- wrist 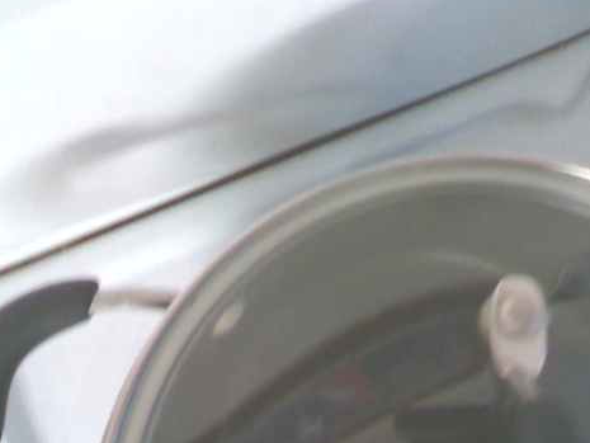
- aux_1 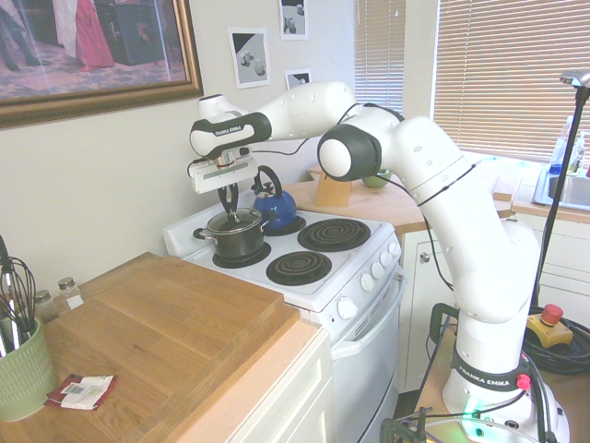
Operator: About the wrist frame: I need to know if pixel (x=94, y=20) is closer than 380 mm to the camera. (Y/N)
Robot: Y
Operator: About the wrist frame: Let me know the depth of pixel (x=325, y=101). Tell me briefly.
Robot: 258 mm.
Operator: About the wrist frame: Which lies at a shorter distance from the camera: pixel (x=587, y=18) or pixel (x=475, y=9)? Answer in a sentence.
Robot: The nearer one is pixel (x=475, y=9).
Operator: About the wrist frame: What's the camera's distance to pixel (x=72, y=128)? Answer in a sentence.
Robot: I'd estimate 212 mm.
